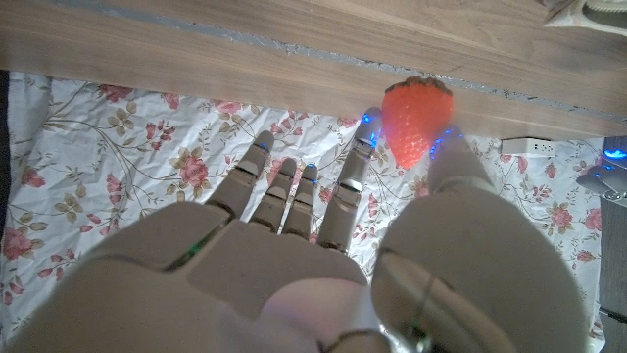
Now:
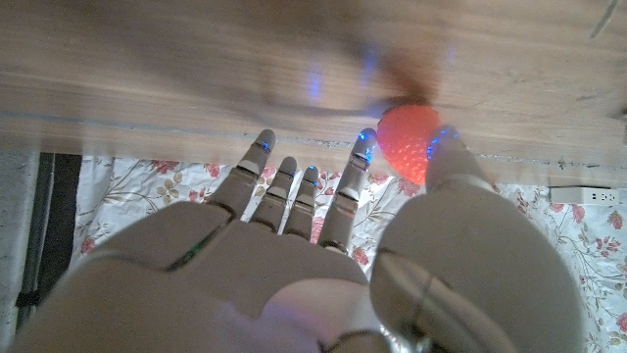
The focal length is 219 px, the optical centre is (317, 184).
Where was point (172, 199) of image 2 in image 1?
[127, 131]
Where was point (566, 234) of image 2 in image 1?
[510, 183]
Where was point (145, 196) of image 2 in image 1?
[94, 126]
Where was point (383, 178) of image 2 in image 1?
[352, 122]
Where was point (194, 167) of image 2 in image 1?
[150, 96]
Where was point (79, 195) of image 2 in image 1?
[12, 120]
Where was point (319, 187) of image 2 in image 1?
[288, 127]
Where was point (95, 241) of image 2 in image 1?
[38, 173]
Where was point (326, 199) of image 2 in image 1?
[295, 140]
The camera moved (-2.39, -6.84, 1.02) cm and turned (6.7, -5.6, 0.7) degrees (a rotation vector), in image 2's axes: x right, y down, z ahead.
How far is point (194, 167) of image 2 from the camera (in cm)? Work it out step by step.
Match in image 1: (150, 96)
Lens distortion: small, but non-square pixels can throw off triangulation
Estimated depth ≈ 47.1 cm
